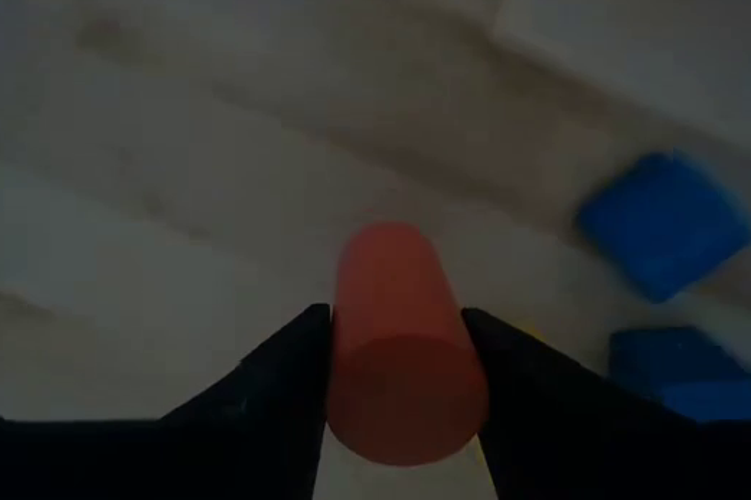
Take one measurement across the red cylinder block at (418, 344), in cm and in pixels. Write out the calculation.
Real size ≈ 2.6 cm
Endpoints: (333, 344), (473, 344)
Size in pixels = 473 - 333 = 140 px
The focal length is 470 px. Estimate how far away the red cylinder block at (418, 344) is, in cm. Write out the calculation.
Depth = focal length × real size / size in pixels = 470 × 2.6 / 140 = 8.7 cm
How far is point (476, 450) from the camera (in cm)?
19.2
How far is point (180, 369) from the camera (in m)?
0.182
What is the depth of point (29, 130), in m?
0.152
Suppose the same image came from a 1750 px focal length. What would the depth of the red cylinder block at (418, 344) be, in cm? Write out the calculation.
Depth = focal length × real size / size in pixels = 1750 × 2.6 / 140 = 32.5 cm
